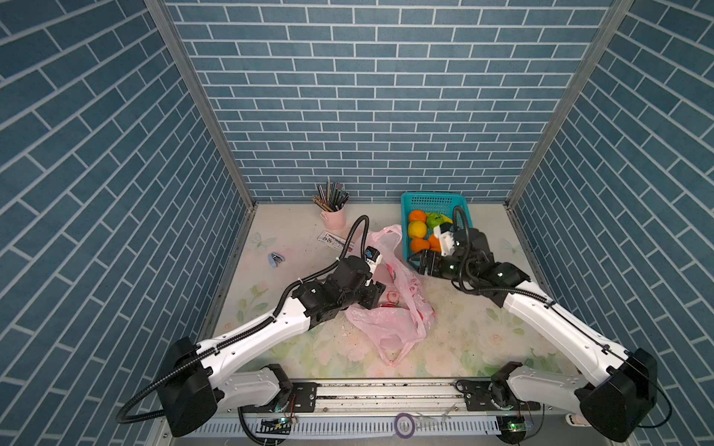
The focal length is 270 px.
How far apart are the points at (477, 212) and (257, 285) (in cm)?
95.5
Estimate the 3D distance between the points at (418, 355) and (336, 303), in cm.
41.2
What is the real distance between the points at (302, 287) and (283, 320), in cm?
8.0
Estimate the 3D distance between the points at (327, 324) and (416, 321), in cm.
29.0
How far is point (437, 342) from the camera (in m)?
0.85
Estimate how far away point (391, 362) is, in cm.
79.7
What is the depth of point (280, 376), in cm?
66.1
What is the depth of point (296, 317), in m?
0.50
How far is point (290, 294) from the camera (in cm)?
54.1
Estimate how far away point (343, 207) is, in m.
1.06
